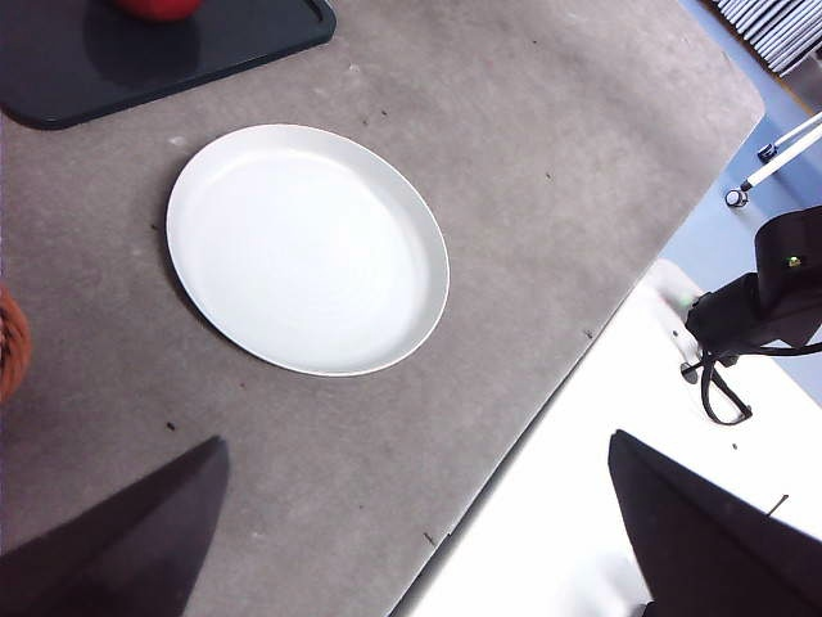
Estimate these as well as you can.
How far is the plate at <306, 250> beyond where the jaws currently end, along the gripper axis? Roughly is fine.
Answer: Around 28 cm to go.
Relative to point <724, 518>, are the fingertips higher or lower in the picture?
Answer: The fingertips are higher in the picture.
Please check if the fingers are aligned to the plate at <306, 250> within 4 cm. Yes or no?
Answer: No.
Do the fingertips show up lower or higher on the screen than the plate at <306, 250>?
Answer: The fingertips are lower in the 2D image.
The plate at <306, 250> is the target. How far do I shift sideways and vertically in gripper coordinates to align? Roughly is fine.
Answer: Go 8 cm to the left and 3 cm down.
